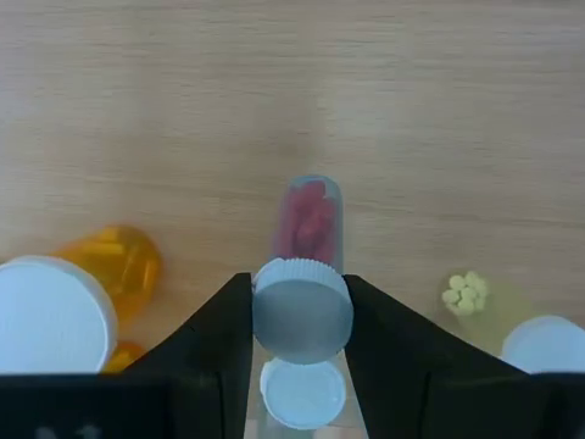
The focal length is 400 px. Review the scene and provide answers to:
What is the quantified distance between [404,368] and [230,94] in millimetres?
132

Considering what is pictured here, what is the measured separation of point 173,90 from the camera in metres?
0.163

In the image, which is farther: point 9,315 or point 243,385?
point 9,315

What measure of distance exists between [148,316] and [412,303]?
12.3cm

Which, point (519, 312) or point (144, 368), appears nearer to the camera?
point (144, 368)

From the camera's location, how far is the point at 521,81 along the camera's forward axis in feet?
0.553

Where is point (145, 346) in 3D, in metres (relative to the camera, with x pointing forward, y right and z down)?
(0.185, -0.071, 0.062)

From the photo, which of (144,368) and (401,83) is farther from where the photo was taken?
(401,83)

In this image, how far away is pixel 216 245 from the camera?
17.6 centimetres

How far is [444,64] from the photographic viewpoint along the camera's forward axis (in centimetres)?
16.6

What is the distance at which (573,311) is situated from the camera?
18.8cm

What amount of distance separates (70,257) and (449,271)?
16.9 centimetres

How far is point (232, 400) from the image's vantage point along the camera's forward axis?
0.066 metres

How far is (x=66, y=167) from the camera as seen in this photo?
16.7 centimetres

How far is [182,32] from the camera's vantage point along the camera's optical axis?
159 millimetres

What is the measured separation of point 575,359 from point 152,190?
6.44 inches

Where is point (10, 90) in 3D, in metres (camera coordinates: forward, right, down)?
(0.160, -0.122, -0.056)

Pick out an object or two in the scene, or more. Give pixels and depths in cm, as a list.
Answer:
- red-pill bottle (305, 262): 9.1 cm
